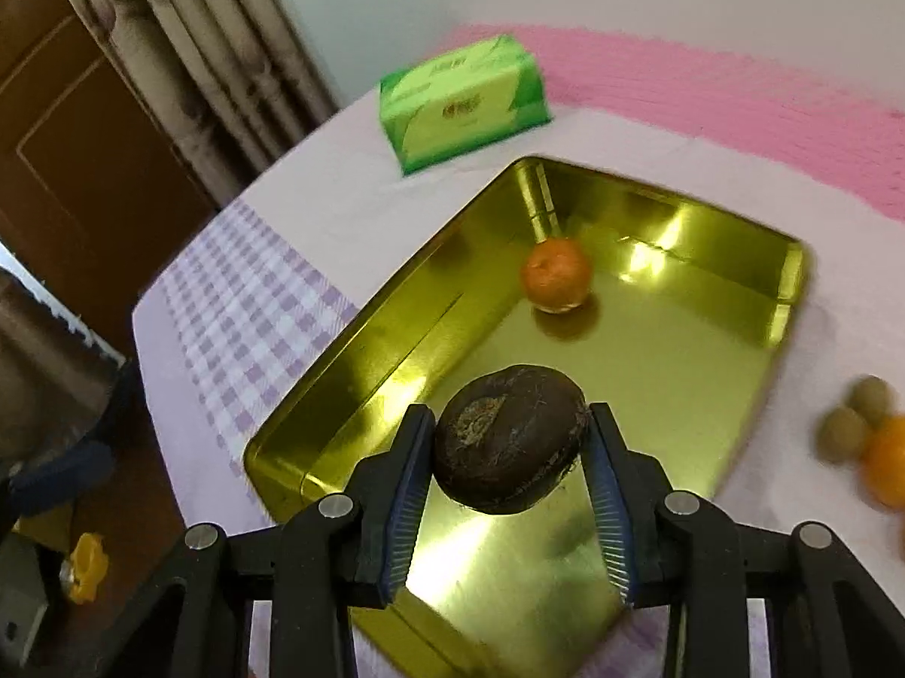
Of the dark fruit located at x=508, y=433 and the green tissue box, the one nearer the lens is the dark fruit.
